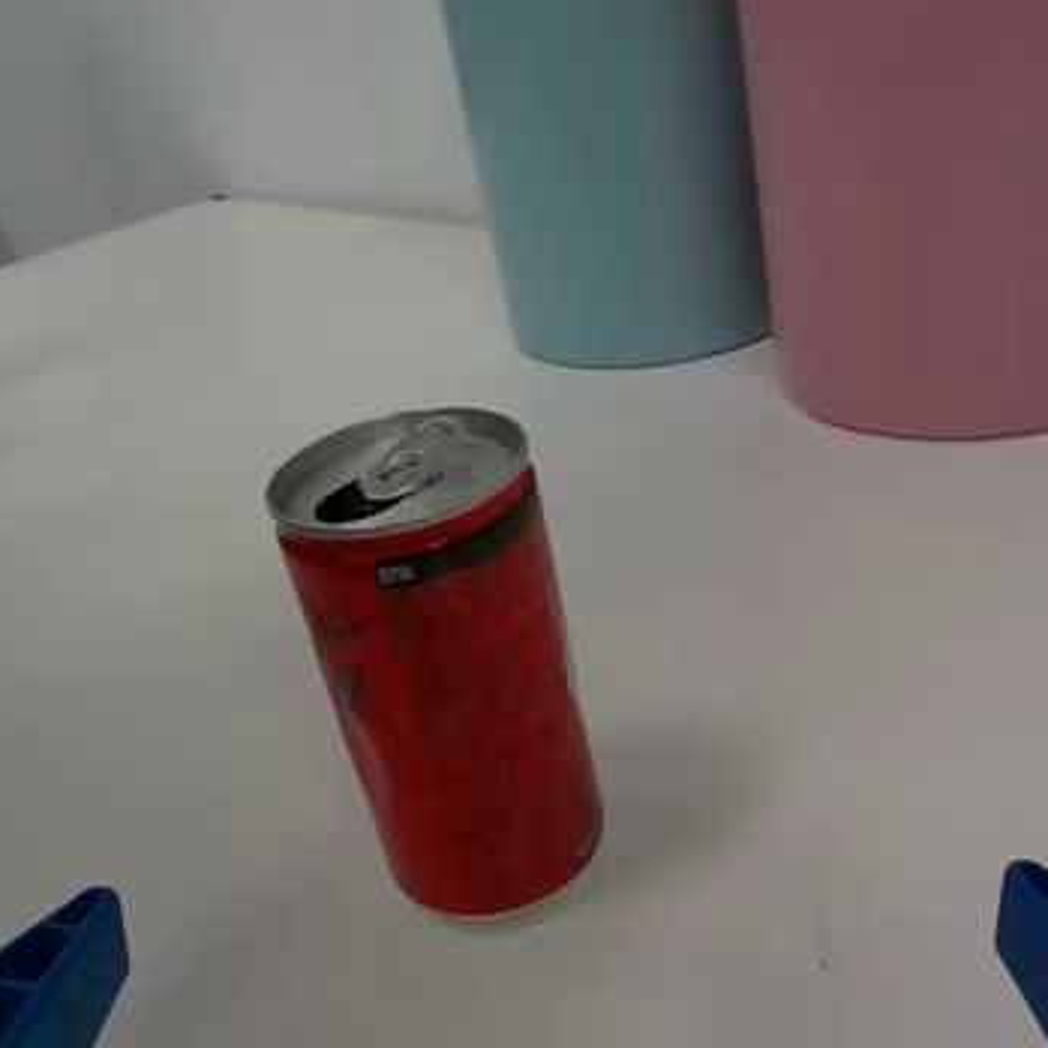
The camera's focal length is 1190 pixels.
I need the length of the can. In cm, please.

About 11.0 cm.

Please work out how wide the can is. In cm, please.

About 4.9 cm.

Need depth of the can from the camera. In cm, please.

About 23.1 cm.

